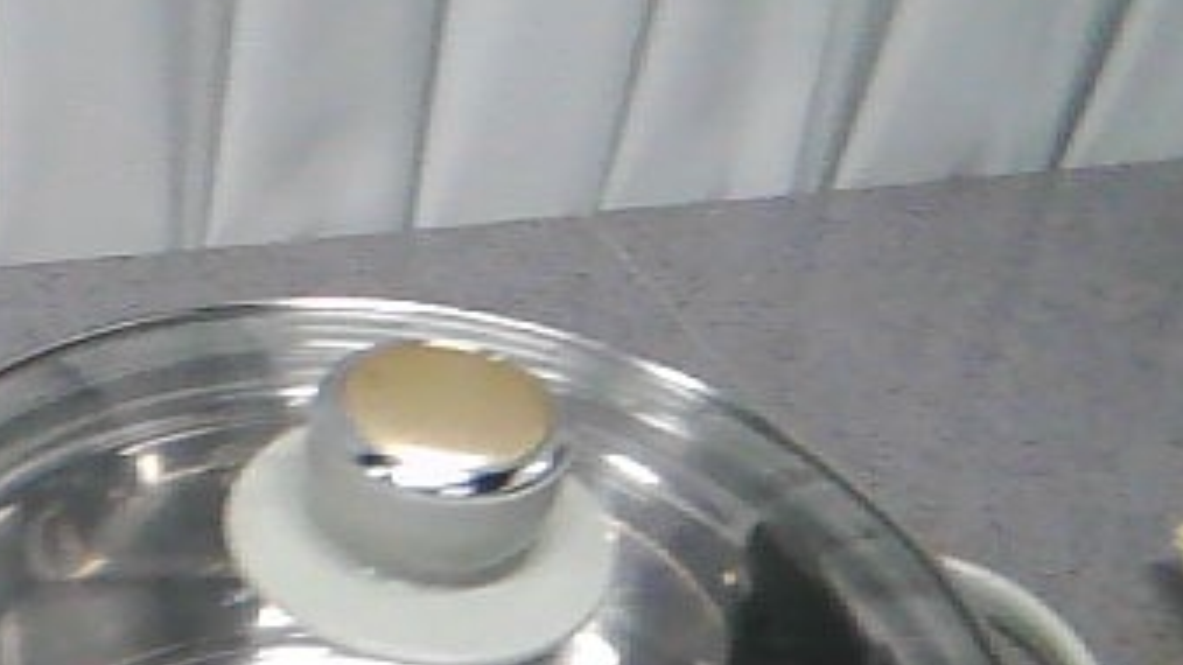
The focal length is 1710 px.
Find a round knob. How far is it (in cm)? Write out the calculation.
Pixel: (435, 449)
Edge pixels: (309, 463), (561, 463)
Apparent span = 561 - 309 = 252 px
Actual span ~ 4.3 cm
Depth = focal length * actual span / apparent span = 1710 * 4.3 / 252 = 29.2 cm
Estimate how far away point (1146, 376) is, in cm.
70.8
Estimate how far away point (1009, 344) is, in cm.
71.9
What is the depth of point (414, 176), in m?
0.75
